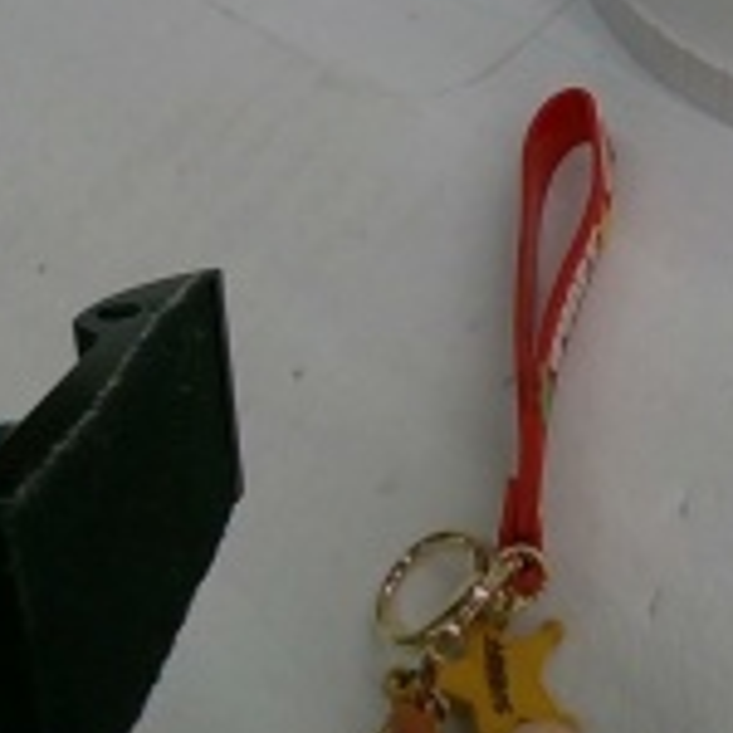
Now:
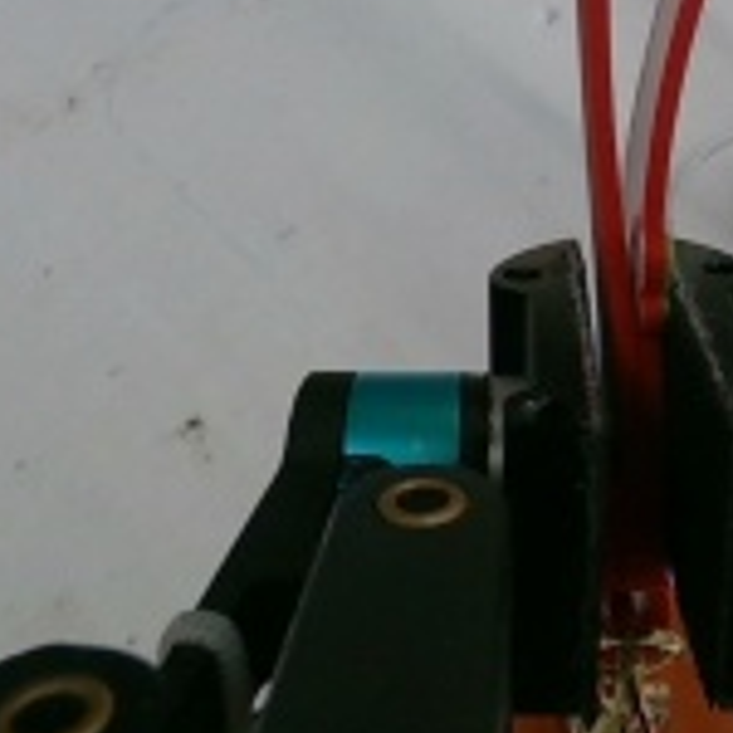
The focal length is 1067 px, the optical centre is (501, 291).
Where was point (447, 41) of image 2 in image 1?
out of view
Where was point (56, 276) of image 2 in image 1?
out of view
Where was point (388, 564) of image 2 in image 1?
on the gripper
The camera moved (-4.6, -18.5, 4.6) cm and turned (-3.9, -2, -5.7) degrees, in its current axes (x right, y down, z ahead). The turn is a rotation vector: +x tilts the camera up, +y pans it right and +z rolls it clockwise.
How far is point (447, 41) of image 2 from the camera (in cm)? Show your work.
In image 1: out of view, so can't triangulate
Estimated depth ≈ 31.2 cm
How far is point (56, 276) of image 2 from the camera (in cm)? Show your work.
In image 1: out of view, so can't triangulate
Estimated depth ≈ 28.4 cm
